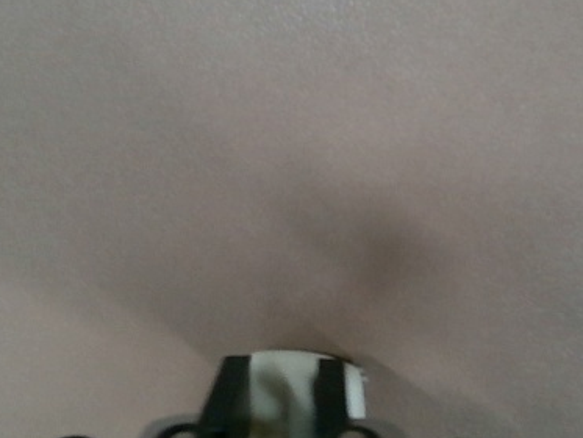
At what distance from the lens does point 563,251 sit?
5.83 inches

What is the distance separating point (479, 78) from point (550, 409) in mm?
88

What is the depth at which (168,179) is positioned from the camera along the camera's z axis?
17.0 cm

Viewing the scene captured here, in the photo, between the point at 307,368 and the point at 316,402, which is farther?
the point at 307,368

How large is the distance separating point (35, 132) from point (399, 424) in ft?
0.435

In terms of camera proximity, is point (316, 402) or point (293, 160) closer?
point (316, 402)

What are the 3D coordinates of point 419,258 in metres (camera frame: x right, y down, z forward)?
(0.033, 0.010, 0.157)

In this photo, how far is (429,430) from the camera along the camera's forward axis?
0.549ft

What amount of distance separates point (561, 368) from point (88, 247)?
0.135m

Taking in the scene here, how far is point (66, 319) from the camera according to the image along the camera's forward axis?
18.8 centimetres

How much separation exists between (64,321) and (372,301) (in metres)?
0.094

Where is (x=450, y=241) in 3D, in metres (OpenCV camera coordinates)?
(0.041, 0.006, 0.154)

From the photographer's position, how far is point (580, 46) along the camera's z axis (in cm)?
13.7

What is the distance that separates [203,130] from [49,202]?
2.11 inches

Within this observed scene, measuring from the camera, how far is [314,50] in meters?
0.152

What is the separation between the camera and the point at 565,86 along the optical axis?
0.459ft

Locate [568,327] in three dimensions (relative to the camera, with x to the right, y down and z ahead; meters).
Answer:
(0.070, 0.028, 0.152)

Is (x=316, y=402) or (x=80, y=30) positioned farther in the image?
(x=80, y=30)

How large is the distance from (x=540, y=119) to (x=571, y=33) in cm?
2.1

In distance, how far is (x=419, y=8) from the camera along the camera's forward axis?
14.4cm

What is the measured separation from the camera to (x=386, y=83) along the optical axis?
0.150m
